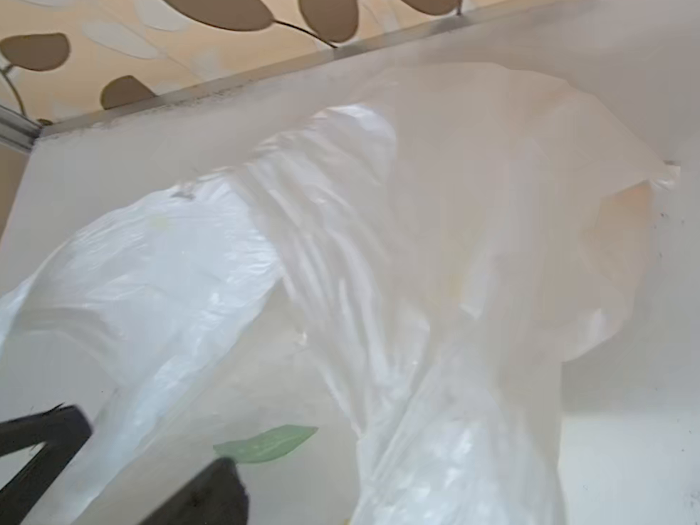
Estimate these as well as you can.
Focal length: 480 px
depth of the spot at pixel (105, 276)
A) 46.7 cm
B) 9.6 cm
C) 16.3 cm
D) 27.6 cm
D)
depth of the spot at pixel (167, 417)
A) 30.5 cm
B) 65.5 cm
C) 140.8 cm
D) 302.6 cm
A)
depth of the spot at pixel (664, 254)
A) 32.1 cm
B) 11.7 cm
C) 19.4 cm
A)
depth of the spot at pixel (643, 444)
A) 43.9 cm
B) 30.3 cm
B)
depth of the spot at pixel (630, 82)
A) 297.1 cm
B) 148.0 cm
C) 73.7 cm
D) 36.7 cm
D)
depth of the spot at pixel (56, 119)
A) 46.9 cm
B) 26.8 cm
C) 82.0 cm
C)
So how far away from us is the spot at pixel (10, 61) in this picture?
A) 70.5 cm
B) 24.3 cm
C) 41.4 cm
A)
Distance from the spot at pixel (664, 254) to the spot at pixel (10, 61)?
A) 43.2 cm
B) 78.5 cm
B)
